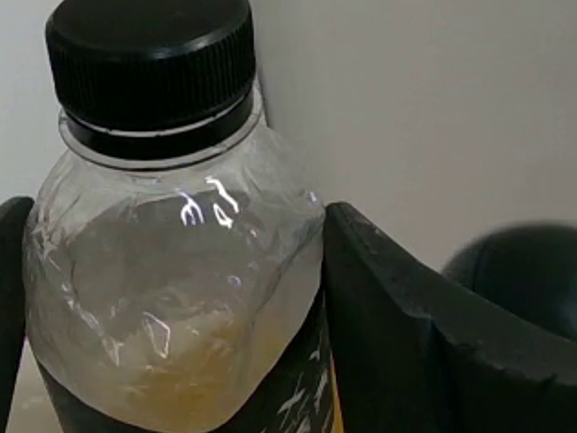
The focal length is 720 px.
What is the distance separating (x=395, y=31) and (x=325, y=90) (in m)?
0.09

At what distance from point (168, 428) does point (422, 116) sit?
19.67 inches

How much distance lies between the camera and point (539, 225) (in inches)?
9.15

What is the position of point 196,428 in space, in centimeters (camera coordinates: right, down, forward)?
(-1.6, 3.6, 12.5)

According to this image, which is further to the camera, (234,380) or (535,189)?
(535,189)

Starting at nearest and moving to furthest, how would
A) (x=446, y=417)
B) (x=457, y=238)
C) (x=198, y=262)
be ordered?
(x=446, y=417)
(x=198, y=262)
(x=457, y=238)

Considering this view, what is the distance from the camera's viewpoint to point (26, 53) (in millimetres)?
529

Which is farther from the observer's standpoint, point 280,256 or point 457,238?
point 457,238

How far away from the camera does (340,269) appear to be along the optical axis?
13.0 cm

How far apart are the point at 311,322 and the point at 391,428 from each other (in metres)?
0.04

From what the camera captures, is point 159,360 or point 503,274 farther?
point 503,274

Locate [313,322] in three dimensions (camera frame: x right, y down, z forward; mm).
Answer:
(4, 19, 134)

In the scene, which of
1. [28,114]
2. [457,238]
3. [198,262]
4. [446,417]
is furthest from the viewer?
[457,238]

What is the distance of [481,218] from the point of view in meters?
0.56

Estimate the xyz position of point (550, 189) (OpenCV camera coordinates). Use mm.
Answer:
(180, -21, 520)

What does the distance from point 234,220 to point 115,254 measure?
2.0 cm

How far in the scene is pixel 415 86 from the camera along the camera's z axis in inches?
23.51

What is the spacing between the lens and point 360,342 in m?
0.12

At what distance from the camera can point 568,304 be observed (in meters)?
0.21

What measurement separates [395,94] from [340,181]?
0.309ft

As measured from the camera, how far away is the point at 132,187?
0.373 feet

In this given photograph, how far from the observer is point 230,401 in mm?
125

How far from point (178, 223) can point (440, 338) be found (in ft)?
0.16
